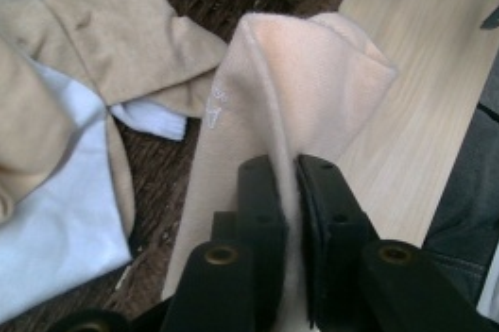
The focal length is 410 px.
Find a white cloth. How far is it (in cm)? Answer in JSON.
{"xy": [57, 246], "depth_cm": 22.5}
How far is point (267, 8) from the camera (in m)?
0.29
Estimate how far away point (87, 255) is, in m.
0.23
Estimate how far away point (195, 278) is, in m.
0.07
